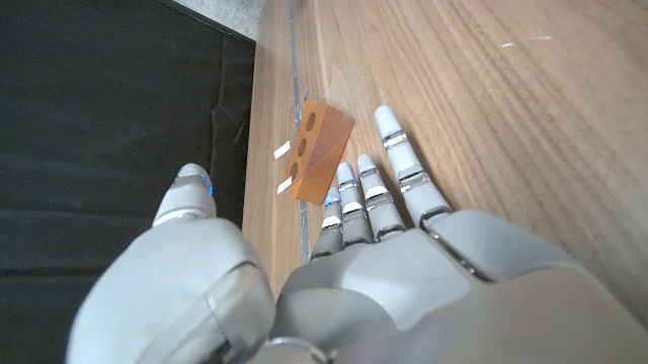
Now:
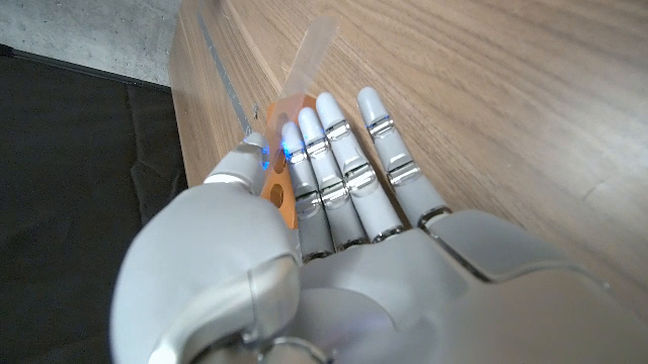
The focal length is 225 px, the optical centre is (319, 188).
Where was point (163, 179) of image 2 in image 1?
[233, 124]
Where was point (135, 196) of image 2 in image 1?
[210, 132]
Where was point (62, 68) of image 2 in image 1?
[181, 13]
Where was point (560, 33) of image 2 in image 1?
[493, 129]
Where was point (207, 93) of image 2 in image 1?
[278, 62]
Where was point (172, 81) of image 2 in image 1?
[258, 36]
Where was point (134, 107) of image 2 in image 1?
[224, 56]
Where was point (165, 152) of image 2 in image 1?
[239, 101]
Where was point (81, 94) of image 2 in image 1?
[190, 38]
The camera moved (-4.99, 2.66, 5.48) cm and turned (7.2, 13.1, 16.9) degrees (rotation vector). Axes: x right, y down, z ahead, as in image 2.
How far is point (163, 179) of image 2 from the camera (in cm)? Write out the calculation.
Same point in image 1: (233, 124)
Lens distortion: small
With the camera's turn undone = (233, 124) rotated by (-7.2, -13.1, -16.9) degrees = (157, 186)
Shift in y = 186 - 179 = 7 px, too small to triangulate
Estimated depth ≈ 50.1 cm
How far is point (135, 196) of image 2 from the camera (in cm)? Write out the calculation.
Same point in image 1: (210, 132)
Lens distortion: small
With the camera's turn undone = (210, 132) rotated by (-7.2, -13.1, -16.9) degrees = (130, 201)
Shift in x = 130 - 135 = -5 px, too small to triangulate
Estimated depth ≈ 43.8 cm
